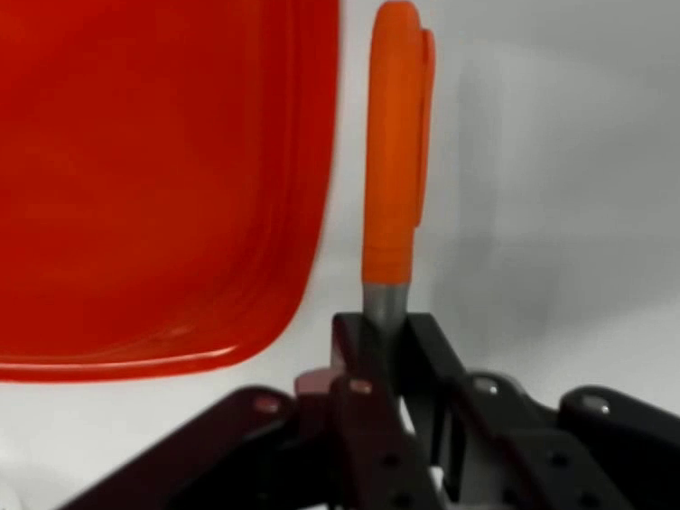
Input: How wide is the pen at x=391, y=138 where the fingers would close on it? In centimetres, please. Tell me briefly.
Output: From the image, the width of the pen at x=391, y=138 is estimated at 1.4 cm.
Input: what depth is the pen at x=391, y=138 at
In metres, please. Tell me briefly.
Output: From where the picture was taken, the pen at x=391, y=138 is about 0.148 m away.
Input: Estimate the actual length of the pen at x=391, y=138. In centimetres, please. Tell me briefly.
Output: End to end, the pen at x=391, y=138 spans about 7.9 cm.
